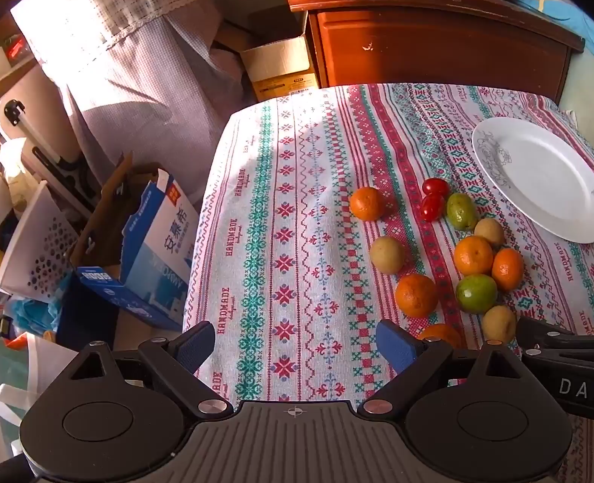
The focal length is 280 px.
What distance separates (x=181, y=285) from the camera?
0.518m

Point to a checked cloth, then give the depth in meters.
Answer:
(144, 71), 0.369 meters

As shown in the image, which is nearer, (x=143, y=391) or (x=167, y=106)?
(x=143, y=391)

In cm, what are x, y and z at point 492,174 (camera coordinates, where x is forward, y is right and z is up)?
(22.8, 19.5, 7.0)

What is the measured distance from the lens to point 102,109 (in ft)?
1.257

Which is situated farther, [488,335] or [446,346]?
[488,335]

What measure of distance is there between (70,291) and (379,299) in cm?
57.9

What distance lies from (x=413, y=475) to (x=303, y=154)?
12.15 inches

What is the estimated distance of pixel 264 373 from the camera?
0.181m

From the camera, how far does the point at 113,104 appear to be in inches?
15.22

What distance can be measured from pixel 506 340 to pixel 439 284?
0.228ft

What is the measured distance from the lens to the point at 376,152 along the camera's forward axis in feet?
0.935

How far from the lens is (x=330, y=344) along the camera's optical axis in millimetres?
185

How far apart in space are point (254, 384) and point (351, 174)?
206 millimetres

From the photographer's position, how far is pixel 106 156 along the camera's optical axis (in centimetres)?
45.7

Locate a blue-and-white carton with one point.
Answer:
(144, 260)

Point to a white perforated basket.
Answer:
(34, 248)

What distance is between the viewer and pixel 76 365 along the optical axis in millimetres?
62

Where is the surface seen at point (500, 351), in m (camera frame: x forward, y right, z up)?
(0.071, 0.068, -0.035)

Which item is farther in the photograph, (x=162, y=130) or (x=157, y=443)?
(x=162, y=130)

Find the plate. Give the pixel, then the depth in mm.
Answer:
(533, 206), 207 mm
